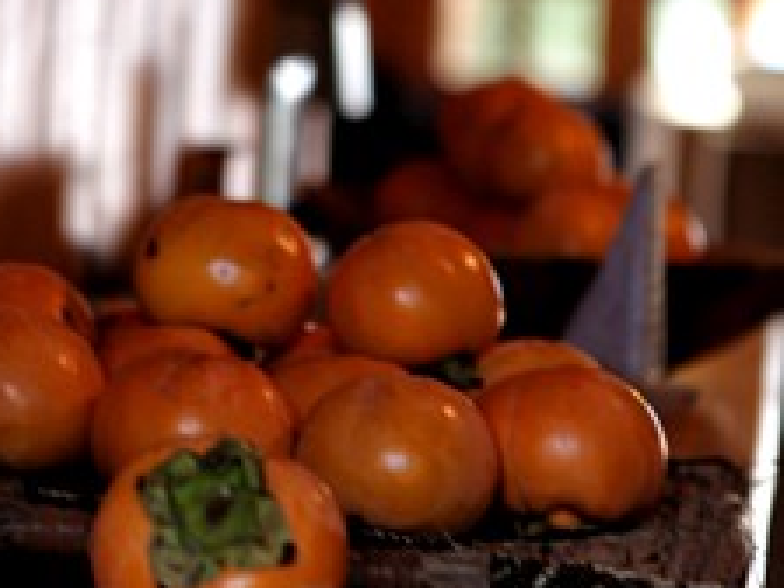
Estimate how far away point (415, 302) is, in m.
1.51
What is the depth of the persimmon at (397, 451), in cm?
130.9
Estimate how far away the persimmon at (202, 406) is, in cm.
133.2
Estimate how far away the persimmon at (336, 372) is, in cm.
143.9
